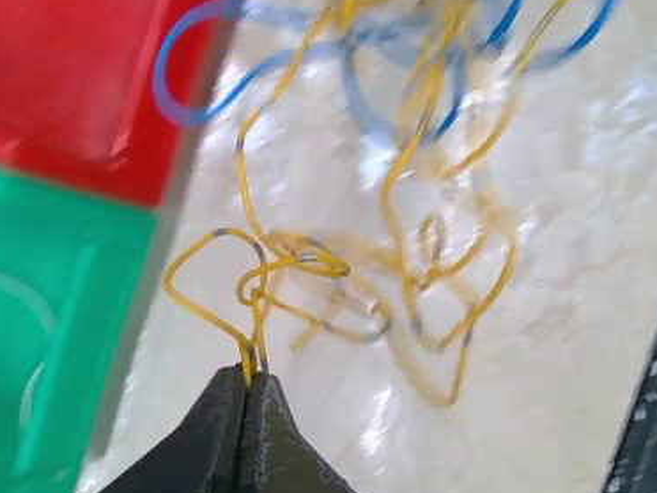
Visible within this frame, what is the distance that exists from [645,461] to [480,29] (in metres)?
0.198

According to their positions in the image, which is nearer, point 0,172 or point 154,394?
point 0,172

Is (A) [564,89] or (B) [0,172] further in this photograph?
(A) [564,89]

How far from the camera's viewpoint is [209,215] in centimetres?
28.6

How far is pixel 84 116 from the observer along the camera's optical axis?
27.6 centimetres

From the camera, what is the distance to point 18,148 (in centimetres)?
20.4

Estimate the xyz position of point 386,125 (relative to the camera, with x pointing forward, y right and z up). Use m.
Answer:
(0.290, 0.024, 0.050)

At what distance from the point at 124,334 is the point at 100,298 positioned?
0.043 m

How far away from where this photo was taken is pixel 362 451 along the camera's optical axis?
295 mm

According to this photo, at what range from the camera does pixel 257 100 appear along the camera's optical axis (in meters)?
0.286

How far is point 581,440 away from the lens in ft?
0.994

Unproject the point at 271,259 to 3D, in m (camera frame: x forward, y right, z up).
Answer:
(0.289, -0.024, -0.006)

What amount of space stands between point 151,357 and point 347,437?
0.090 metres

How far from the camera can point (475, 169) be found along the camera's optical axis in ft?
0.966

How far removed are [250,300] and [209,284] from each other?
0.72 inches

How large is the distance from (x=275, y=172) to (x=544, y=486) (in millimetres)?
179

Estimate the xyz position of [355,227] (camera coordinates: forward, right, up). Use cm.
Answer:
(29.1, 1.1, 0.8)

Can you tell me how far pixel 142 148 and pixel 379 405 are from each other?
0.145 meters

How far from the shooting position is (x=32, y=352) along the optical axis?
0.279 meters

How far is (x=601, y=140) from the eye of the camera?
29.8 cm
